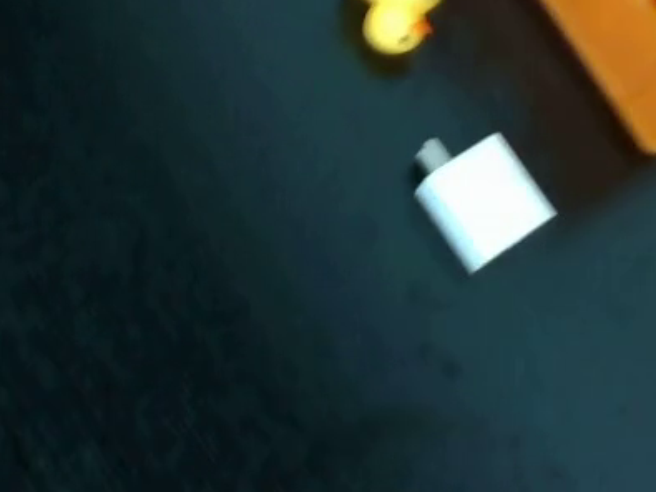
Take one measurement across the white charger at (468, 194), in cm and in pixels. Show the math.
Physical span ≈ 5.3 cm
Edges: (433, 220), (518, 159)
Span in pixels = √((518 − 433)² + (220 − 159)²) = 105 px
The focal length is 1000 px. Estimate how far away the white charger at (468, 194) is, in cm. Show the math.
Distance from the camera = focal length × physical span / span in pixels = 1000 × 5.3 / 105 = 50.5 cm
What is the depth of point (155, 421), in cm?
45.1
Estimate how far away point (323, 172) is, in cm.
50.7
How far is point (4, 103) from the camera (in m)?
0.47
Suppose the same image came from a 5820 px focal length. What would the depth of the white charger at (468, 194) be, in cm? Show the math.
Distance from the camera = focal length × physical span / span in pixels = 5820 × 5.3 / 105 = 293.8 cm
